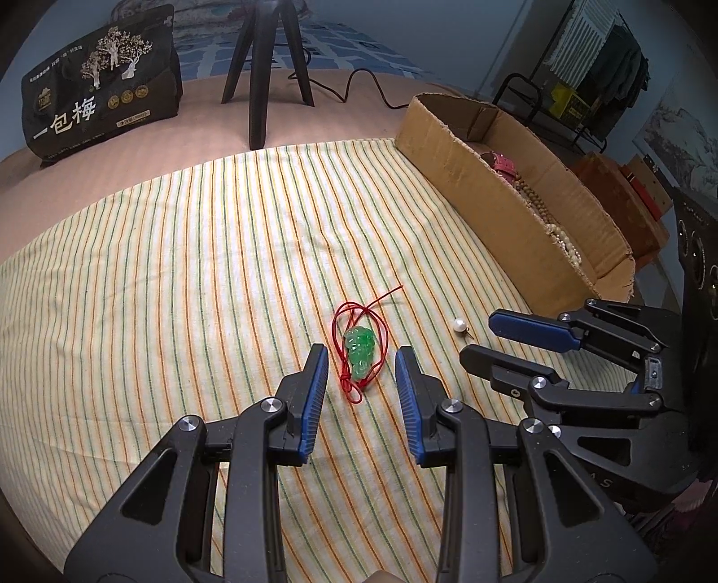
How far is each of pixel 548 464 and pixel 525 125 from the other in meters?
1.895

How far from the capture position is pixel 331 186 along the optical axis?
0.682ft

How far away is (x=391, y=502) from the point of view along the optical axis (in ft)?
0.357

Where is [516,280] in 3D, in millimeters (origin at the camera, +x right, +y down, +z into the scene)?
(126, -2, 198)

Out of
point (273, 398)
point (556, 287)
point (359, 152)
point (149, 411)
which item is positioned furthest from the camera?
point (359, 152)

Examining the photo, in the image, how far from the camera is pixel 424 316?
168 mm

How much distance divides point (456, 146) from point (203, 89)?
1.163ft

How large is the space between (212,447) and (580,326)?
7.02 inches

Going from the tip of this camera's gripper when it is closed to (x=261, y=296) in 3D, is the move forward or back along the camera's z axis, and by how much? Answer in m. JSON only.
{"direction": "forward", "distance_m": 0.020}

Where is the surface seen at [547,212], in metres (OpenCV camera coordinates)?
(0.222, -0.083, 0.264)

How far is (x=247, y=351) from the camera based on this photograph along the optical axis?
13.3cm

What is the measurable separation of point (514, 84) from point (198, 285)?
2.249 metres

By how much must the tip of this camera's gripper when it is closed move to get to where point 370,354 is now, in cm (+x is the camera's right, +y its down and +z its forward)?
(0.6, 0.4, 1.6)

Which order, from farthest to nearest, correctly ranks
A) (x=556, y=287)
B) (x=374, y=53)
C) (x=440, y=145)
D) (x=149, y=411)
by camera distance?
1. (x=374, y=53)
2. (x=440, y=145)
3. (x=556, y=287)
4. (x=149, y=411)

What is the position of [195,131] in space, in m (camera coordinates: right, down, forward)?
(-0.173, -0.159, 0.221)

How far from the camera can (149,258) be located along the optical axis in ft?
0.463

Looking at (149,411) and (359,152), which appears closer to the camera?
(149,411)

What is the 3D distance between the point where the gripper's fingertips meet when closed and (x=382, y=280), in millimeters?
58

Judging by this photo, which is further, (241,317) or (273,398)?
(241,317)

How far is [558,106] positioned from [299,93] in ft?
6.713

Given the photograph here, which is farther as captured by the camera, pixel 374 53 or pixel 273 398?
pixel 374 53

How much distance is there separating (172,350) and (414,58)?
6.188 ft

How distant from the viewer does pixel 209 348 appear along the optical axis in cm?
12.8

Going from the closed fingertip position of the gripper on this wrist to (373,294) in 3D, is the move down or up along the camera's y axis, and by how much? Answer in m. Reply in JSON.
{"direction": "up", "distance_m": 0.028}

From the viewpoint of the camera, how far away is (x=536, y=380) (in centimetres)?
9.7

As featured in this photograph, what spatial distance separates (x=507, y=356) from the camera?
11.9cm

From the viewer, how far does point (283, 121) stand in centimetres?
25.7
